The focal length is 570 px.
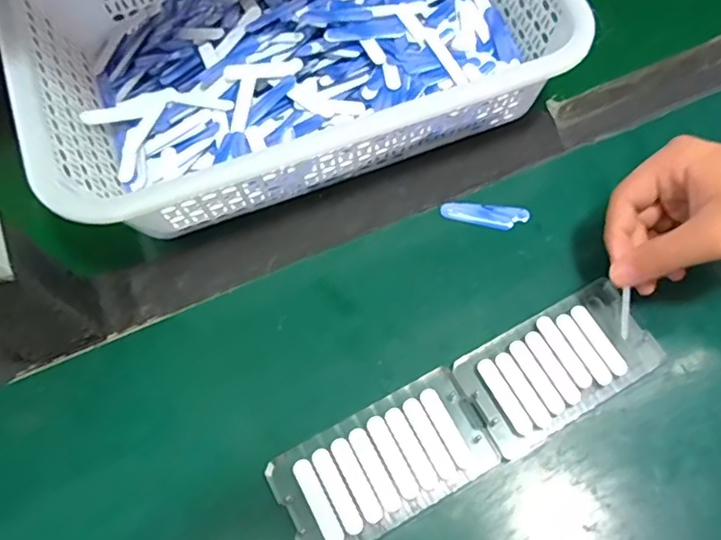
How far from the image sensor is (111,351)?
1.274 ft

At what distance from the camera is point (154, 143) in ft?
1.474

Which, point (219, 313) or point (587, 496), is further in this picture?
point (219, 313)

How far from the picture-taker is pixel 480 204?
40.5 centimetres

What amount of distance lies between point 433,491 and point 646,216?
21.4cm

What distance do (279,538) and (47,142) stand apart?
0.271 meters

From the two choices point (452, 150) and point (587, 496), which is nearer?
point (587, 496)

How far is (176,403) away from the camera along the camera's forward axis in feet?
1.204

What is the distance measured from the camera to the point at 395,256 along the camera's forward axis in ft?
1.301

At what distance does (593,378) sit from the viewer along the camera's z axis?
1.098ft

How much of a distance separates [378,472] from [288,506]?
53 mm

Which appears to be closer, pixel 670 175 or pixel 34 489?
pixel 670 175

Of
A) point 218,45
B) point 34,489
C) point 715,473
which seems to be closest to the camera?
point 715,473

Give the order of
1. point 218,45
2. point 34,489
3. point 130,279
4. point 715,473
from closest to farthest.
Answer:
point 715,473 → point 34,489 → point 130,279 → point 218,45

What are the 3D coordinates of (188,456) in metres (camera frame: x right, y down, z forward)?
(-0.099, 0.112, 0.353)

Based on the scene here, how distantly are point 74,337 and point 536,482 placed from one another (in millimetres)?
292

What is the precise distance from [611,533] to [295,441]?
0.193 metres

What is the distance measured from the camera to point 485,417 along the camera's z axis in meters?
0.335

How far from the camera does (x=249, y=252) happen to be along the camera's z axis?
40.7cm

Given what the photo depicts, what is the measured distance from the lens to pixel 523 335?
0.351 metres

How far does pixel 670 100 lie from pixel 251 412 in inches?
15.33

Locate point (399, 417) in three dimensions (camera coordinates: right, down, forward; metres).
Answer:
(0.025, 0.089, 0.337)

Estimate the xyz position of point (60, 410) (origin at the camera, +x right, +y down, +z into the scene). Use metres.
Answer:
(-0.180, 0.088, 0.377)
